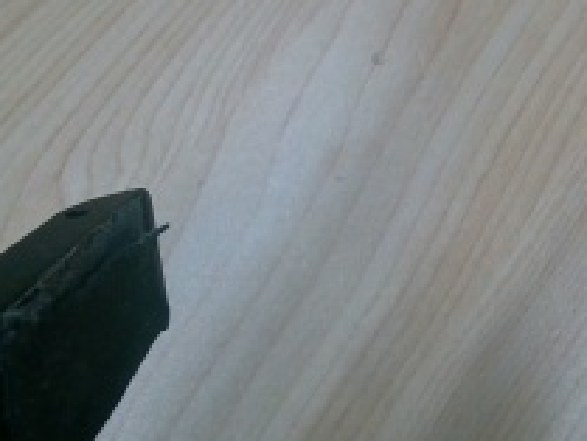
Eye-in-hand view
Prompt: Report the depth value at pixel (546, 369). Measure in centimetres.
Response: It's 13.8 cm away.

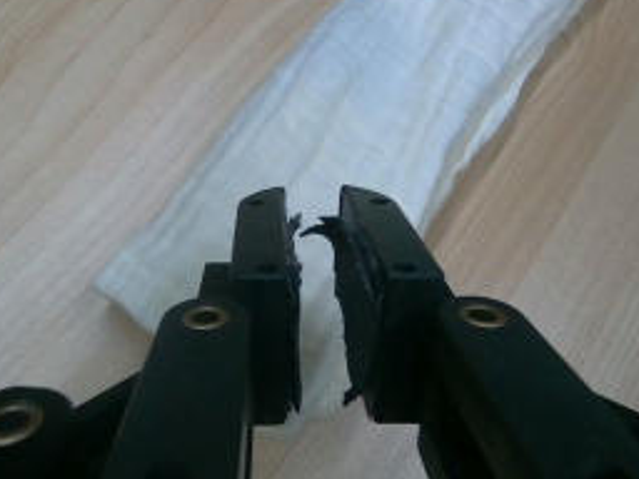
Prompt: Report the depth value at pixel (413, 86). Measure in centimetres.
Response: It's 17.7 cm away.

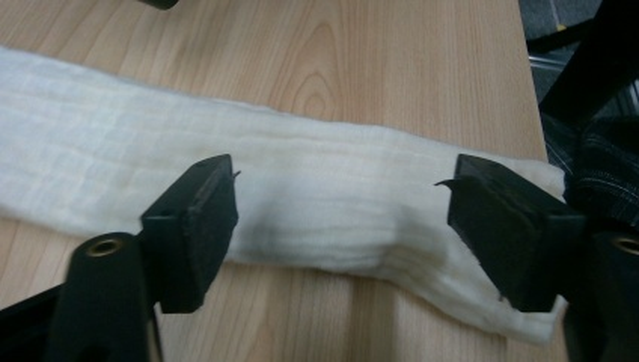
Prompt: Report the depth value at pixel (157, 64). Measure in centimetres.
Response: It's 16.5 cm away.

